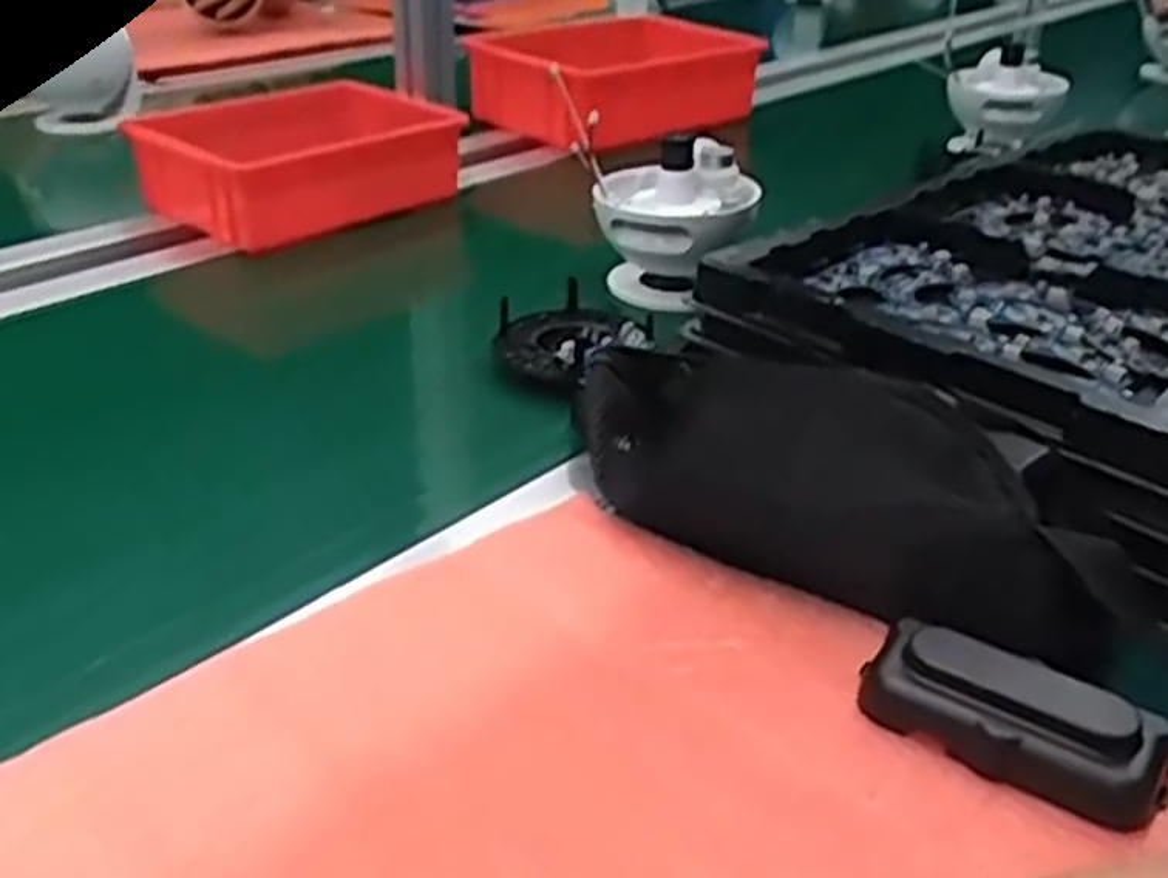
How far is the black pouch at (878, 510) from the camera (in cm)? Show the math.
Opposite edges: (575, 416), (1111, 616)
Actual size: about 26.3 cm
Apparent size = sqrt((1111 - 575)^2 + (616 - 416)^2) = 572 px
Focal length: about 1120 px
Distance from the camera = focal length * actual size / apparent size = 1120 * 26.3 / 572 = 51.5 cm
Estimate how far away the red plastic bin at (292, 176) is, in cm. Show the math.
Opposite edges: (139, 188), (464, 128)
Actual size: about 28.9 cm
Apparent size = sqrt((464 - 139)^2 + (188 - 128)^2) = 330 px
Distance from the camera = focal length * actual size / apparent size = 1120 * 28.9 / 330 = 98.1 cm
